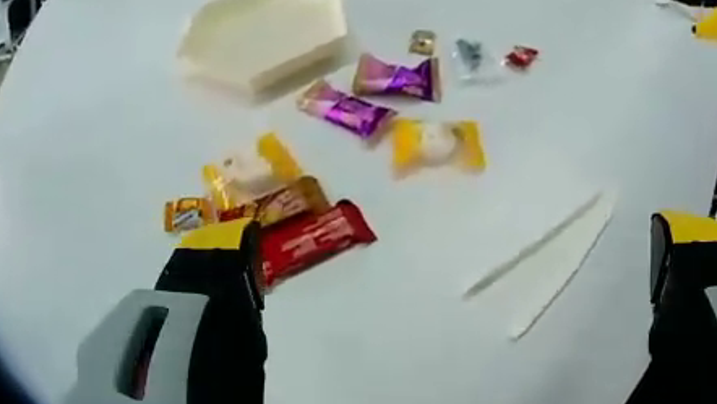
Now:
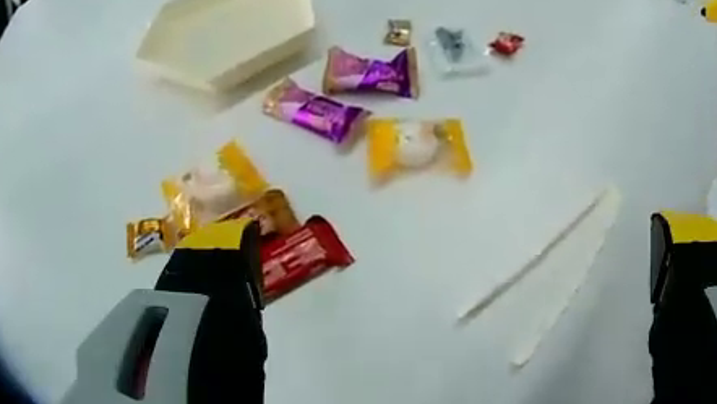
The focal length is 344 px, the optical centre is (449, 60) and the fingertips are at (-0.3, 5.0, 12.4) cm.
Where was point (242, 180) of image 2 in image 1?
[279, 167]
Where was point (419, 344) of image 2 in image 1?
[427, 315]
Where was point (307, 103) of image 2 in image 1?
[339, 102]
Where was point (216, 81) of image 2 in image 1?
[254, 80]
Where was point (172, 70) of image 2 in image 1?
[212, 69]
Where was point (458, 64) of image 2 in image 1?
[476, 72]
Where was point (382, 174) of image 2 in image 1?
[404, 166]
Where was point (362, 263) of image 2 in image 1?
[383, 242]
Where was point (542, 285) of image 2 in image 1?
[541, 269]
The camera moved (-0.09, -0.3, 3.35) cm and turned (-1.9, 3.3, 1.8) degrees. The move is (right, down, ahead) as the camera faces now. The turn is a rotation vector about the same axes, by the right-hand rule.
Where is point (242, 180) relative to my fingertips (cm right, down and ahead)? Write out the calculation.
Same point in image 1: (279, 167)
Lens distortion: too large to triangulate
Estimated depth ≈ 18.5 cm
Right of the camera ≈ -13.5 cm
Down from the camera ≈ 7.8 cm
From the fingertips = (right, down, depth) - fingertips = (-13.5, 7.8, 18.5) - (-0.3, 5.0, 12.4) = (-13.2, 2.8, 6.1) cm
Between the fingers? no
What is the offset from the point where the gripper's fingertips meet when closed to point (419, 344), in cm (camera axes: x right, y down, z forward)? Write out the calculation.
Same point in image 1: (427, 315)
Lens distortion: too large to triangulate
Estimated depth ≈ 13.5 cm
Right of the camera ≈ -1.6 cm
Down from the camera ≈ 15.0 cm
From the fingertips = (right, down, depth) - fingertips = (-1.6, 15.0, 13.5) - (-0.3, 5.0, 12.4) = (-1.3, 10.0, 1.1) cm
Between the fingers? no
